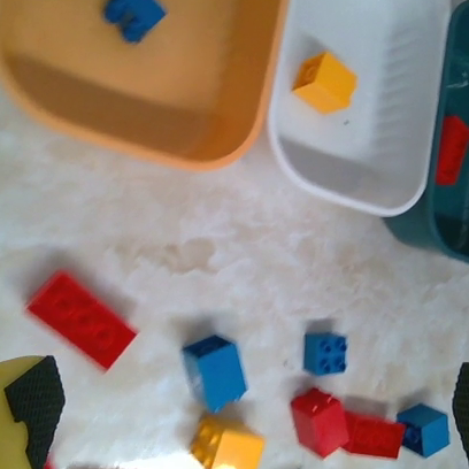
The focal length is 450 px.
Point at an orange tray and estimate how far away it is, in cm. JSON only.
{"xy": [45, 6], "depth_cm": 28.8}
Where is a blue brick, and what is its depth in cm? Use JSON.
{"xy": [133, 8], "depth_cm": 28.6}
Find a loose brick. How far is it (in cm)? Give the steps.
Location: (214, 369)
Edges: (205, 338), (227, 404)
Size in pixels = √((227 - 205)² + (404 - 338)²) = 70 px
Physical size ≈ 4.9 cm
Depth = focal length · physical size / size in pixels = 450 · 4.9 / 70 = 31.5 cm
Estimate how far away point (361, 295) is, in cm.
42.6
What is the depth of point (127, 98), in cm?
31.4
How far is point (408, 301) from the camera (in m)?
0.459
